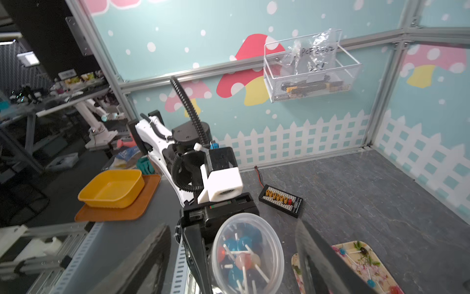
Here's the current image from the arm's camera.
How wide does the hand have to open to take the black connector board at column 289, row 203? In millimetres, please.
66 millimetres
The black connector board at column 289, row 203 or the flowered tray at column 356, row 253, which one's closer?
the flowered tray
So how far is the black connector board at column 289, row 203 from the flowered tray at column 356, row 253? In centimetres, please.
20.3 centimetres
